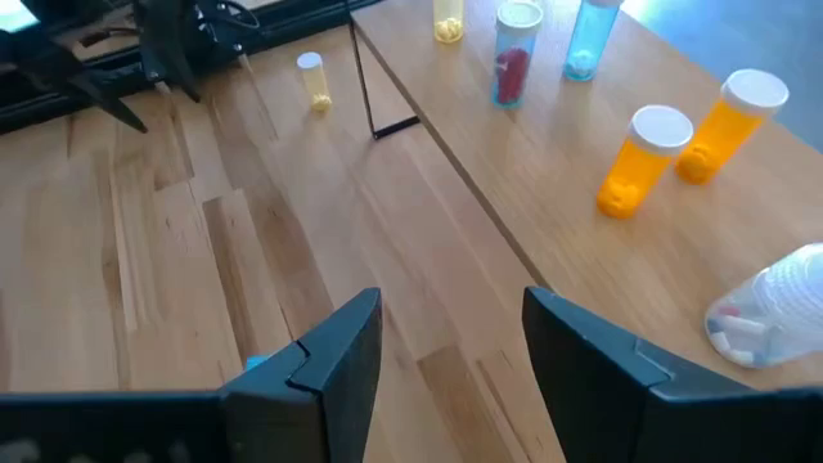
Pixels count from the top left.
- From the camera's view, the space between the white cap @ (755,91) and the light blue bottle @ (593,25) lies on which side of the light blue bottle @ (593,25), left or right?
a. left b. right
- b
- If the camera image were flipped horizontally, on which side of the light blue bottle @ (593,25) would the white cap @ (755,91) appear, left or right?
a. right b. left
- b
